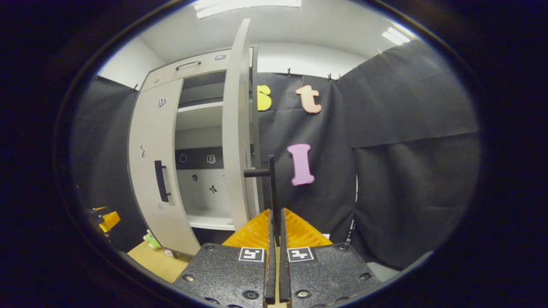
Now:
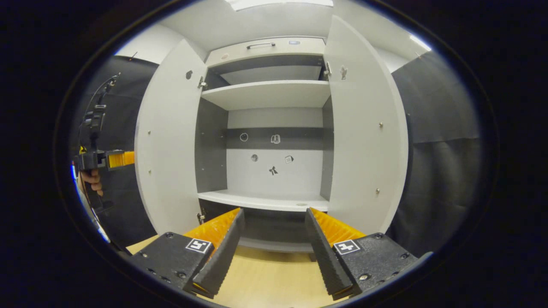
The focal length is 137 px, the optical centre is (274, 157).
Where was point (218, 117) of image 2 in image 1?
hidden
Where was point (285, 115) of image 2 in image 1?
[218, 134]
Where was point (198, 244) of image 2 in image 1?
on the gripper
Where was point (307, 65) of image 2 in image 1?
hidden
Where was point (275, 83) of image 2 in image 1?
[192, 109]
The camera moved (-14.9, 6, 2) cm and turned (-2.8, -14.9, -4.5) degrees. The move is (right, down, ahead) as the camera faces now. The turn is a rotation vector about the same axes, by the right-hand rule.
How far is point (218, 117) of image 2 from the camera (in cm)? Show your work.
Match in image 1: hidden, so can't triangulate
Depth ~ 60.2 cm
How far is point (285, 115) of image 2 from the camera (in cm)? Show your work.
Match in image 1: (218, 134)
Lens distortion: too large to triangulate
Depth ~ 64.6 cm
